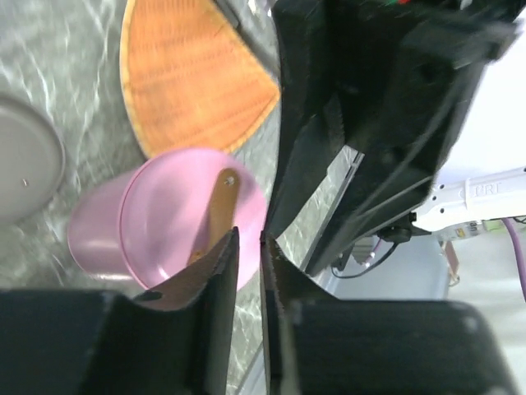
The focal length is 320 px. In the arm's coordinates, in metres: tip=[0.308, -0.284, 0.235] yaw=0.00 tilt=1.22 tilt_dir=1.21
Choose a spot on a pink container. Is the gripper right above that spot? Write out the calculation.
Pink container: at (137, 226)
Where the gripper would land: (178, 242)
Gap right in the picture ≈ -0.024 m
Gap up in the picture ≈ 0.008 m
Picture right, in the arm's axes = (cos(yaw), sin(yaw)) = (cos(0.00), sin(0.00)) = (1.000, 0.000)
Picture up, in the arm's axes = (-sin(yaw), cos(yaw)) = (0.000, 1.000)
Move = gap right × picture right + gap up × picture up = -0.024 × (1.000, 0.000) + 0.008 × (0.000, 1.000) = (-0.024, 0.008) m
Target = tip + move = (0.308, -0.284) + (-0.024, 0.008) = (0.284, -0.276) m
Length of the move = √((-0.024)² + 0.008²) = 0.025 m
Lined up (within 0.02 m)? 0.025 ≥ 0.02, so no
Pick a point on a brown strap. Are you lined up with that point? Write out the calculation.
Brown strap: at (223, 199)
Where the gripper would land: (178, 242)
Gap right in the picture ≈ 0.029 m
Gap up in the picture ≈ 0.030 m
Picture right, in the arm's axes = (cos(yaw), sin(yaw)) = (cos(0.00), sin(0.00)) = (1.000, 0.000)
Picture up, in the arm's axes = (-sin(yaw), cos(yaw)) = (0.000, 1.000)
Move = gap right × picture right + gap up × picture up = 0.029 × (1.000, 0.000) + 0.030 × (0.000, 1.000) = (0.029, 0.030) m
Target = tip + move = (0.308, -0.284) + (0.029, 0.030) = (0.337, -0.254) m
Length of the move = √(0.029² + 0.030²) = 0.042 m
Lined up (within 0.02 m)? 0.042 ≥ 0.02, so no
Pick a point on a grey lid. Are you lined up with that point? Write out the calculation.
Grey lid: at (31, 148)
Where the gripper would land: (178, 242)
Gap right in the picture ≈ -0.064 m
Gap up in the picture ≈ 0.085 m
Picture right, in the arm's axes = (cos(yaw), sin(yaw)) = (cos(0.00), sin(0.00)) = (1.000, 0.000)
Picture up, in the arm's axes = (-sin(yaw), cos(yaw)) = (0.000, 1.000)
Move = gap right × picture right + gap up × picture up = -0.064 × (1.000, 0.000) + 0.085 × (0.000, 1.000) = (-0.064, 0.085) m
Target = tip + move = (0.308, -0.284) + (-0.064, 0.085) = (0.244, -0.199) m
Length of the move = √((-0.064)² + 0.085²) = 0.106 m
Lined up (within 0.02 m)? 0.106 ≥ 0.02, so no
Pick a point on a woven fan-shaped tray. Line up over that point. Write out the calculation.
Woven fan-shaped tray: at (198, 90)
Where the gripper would land: (178, 242)
Gap right in the picture ≈ 0.096 m
Gap up in the picture ≈ 0.200 m
Picture right, in the arm's axes = (cos(yaw), sin(yaw)) = (cos(0.00), sin(0.00)) = (1.000, 0.000)
Picture up, in the arm's axes = (-sin(yaw), cos(yaw)) = (0.000, 1.000)
Move = gap right × picture right + gap up × picture up = 0.096 × (1.000, 0.000) + 0.200 × (0.000, 1.000) = (0.096, 0.200) m
Target = tip + move = (0.308, -0.284) + (0.096, 0.200) = (0.404, -0.084) m
Length of the move = √(0.096² + 0.200²) = 0.222 m
Lined up before moving (within 0.02 m)? 0.222 ≥ 0.02, so no
